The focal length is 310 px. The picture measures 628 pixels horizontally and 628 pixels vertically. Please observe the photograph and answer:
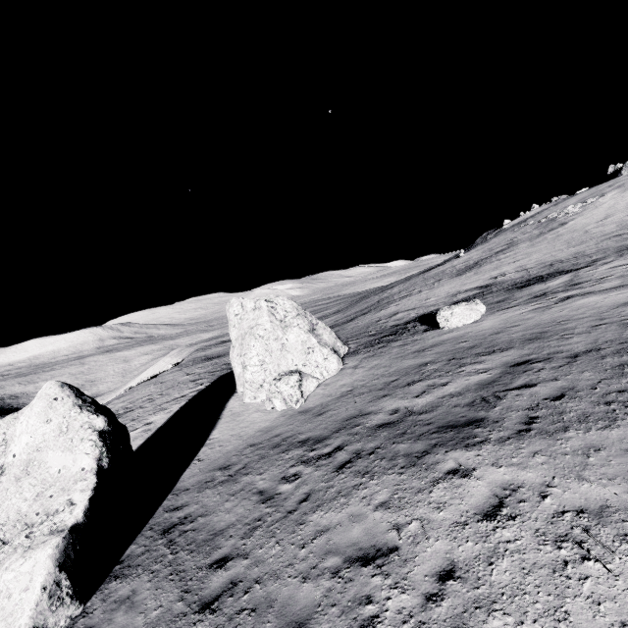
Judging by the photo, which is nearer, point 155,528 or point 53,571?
point 53,571

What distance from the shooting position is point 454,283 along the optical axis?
110ft

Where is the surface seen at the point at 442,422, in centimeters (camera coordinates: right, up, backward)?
(359, -304, -881)

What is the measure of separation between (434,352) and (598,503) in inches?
393

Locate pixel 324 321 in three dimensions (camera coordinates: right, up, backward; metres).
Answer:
(1.70, -1.22, -51.84)

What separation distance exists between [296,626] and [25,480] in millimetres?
9693

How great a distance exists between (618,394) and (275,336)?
42.4 ft

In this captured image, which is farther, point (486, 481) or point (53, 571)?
point (53, 571)

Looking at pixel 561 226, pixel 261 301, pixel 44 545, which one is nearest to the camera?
pixel 44 545

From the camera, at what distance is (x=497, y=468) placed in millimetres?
6324

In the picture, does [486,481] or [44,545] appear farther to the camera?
[44,545]

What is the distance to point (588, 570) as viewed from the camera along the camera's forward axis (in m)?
4.27

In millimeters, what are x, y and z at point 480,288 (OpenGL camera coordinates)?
(14070, 2117, -26562)

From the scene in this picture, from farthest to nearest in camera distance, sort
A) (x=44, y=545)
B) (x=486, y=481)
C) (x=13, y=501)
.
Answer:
(x=13, y=501), (x=44, y=545), (x=486, y=481)

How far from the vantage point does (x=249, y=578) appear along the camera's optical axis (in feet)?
21.8

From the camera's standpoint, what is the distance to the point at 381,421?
1049 cm

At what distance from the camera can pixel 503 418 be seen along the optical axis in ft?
25.7

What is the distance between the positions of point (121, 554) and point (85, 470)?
2.74 metres

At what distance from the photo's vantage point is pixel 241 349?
16.5m

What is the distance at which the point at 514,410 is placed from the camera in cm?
803

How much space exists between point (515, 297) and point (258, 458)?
1817 cm

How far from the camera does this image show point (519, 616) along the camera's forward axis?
413 cm

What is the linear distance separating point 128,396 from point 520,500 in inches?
1732
